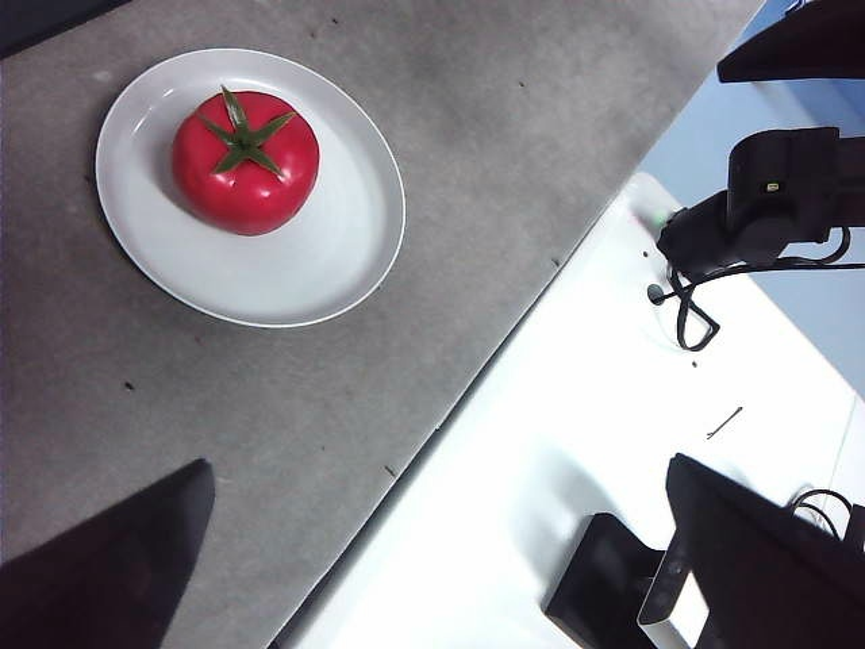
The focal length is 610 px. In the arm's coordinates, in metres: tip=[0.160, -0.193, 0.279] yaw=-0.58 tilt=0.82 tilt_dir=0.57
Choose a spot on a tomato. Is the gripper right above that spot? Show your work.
Tomato: at (245, 152)
Where the gripper would land: (260, 533)
Gap right in the picture ≈ -0.038 m
Gap up in the picture ≈ 0.196 m
Picture right, in the arm's axes = (cos(yaw), sin(yaw)) = (cos(-0.58), sin(-0.58)) = (0.836, -0.548)
Picture up, in the arm's axes = (-sin(yaw), cos(yaw)) = (0.548, 0.836)
Move = gap right · picture right + gap up · picture up = -0.038 · (0.836, -0.548) + 0.196 · (0.548, 0.836) = (0.076, 0.185) m
Target = tip + move = (0.160, -0.193) + (0.076, 0.185) = (0.236, -0.008) m
Length of the move = √(0.076² + 0.185²) = 0.200 m
Lined up (within 0.02 m)? 0.200 ≥ 0.02, so no
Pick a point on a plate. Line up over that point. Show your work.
Plate: at (295, 276)
Where the gripper would land: (260, 533)
Gap right in the picture ≈ 0.004 m
Gap up in the picture ≈ 0.154 m
Picture right, in the arm's axes = (cos(yaw), sin(yaw)) = (cos(-0.58), sin(-0.58)) = (0.836, -0.548)
Picture up, in the arm's axes = (-sin(yaw), cos(yaw)) = (0.548, 0.836)
Move = gap right · picture right + gap up · picture up = 0.004 · (0.836, -0.548) + 0.154 · (0.548, 0.836) = (0.088, 0.127) m
Target = tip + move = (0.160, -0.193) + (0.088, 0.127) = (0.248, -0.066) m
Length of the move = √(0.088² + 0.127²) = 0.155 m
Already lined up (within 0.02 m)? 0.155 ≥ 0.02, so no
